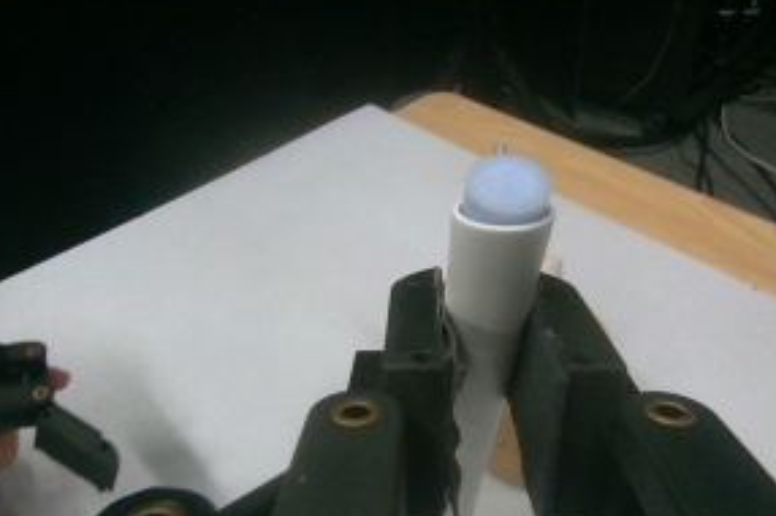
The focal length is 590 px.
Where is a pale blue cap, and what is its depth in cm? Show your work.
Location: (506, 188)
Opposite edges: (468, 188), (549, 188)
Apparent span = 549 − 468 = 81 px
Physical span ≈ 1.1 cm
Distance = focal length × physical span / apparent span = 590 × 1.1 / 81 = 8.0 cm
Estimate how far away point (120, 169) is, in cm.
84.7
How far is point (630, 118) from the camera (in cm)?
156.9
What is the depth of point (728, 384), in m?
0.324
